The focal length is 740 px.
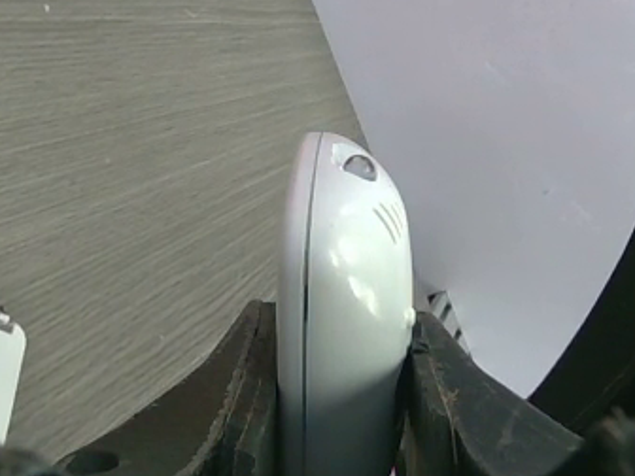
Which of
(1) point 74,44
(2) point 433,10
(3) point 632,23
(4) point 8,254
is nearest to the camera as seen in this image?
(4) point 8,254

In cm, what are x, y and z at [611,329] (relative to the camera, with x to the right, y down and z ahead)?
(6.0, 1.9, 14.9)

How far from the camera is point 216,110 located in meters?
0.449

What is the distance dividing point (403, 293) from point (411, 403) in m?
0.020

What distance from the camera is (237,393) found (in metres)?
0.101

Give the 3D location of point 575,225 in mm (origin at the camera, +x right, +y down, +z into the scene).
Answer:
(244, -11, 687)

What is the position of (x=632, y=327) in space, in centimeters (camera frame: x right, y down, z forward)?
(6.3, 1.8, 14.4)

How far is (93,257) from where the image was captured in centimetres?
31.4

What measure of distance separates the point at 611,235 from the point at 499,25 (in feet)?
0.720

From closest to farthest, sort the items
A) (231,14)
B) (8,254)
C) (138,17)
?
(8,254) → (138,17) → (231,14)

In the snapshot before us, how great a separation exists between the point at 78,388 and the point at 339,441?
20.1cm

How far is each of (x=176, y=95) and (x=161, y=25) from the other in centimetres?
4.3

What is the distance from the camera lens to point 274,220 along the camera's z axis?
0.471 m

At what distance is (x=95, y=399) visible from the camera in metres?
0.291

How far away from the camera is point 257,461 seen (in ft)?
0.302

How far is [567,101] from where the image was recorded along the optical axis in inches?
25.89

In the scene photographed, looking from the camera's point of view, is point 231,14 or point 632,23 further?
point 632,23

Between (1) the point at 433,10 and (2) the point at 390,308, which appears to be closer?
(2) the point at 390,308

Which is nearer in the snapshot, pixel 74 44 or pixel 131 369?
pixel 131 369

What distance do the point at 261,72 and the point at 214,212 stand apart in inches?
6.00

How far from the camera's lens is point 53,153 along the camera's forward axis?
1.026 ft

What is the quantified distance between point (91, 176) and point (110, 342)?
0.074 m

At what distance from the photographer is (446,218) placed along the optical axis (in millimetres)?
720
